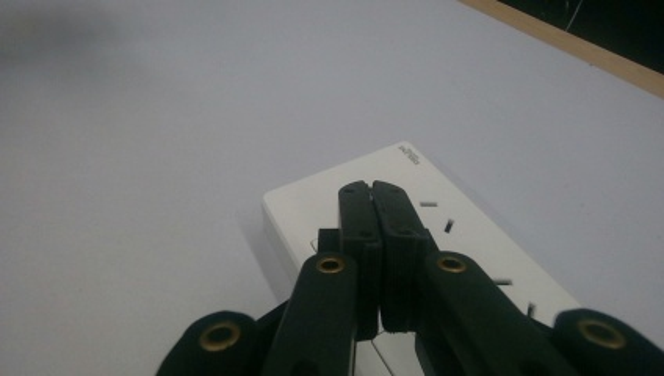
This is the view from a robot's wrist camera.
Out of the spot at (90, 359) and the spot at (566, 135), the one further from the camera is the spot at (566, 135).
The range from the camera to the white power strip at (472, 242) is 14.5 centimeters.
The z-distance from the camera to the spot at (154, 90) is 25.0 centimeters.
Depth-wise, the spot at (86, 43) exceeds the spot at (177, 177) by 9.6 centimeters.
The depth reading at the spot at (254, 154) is 21.0 centimeters.
